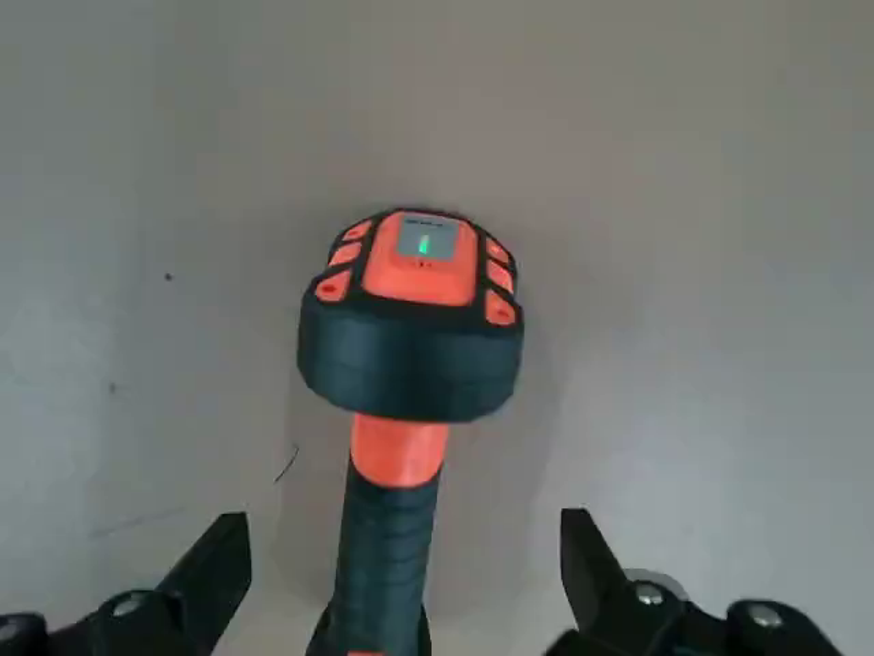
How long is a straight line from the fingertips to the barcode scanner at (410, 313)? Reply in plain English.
The gap between the jaw tips and the barcode scanner at (410, 313) is about 60 millimeters.
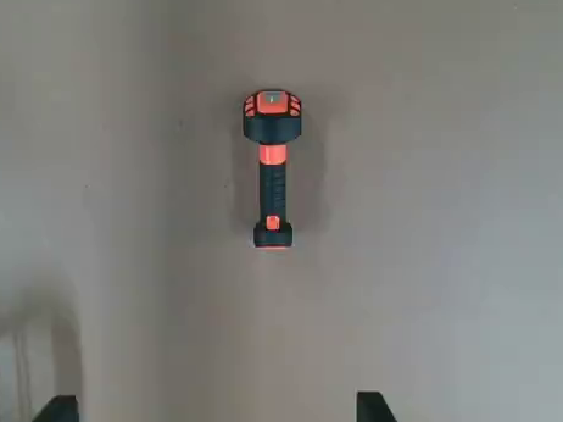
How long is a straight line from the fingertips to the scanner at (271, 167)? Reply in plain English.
The gap between the jaw tips and the scanner at (271, 167) is about 414 millimeters.
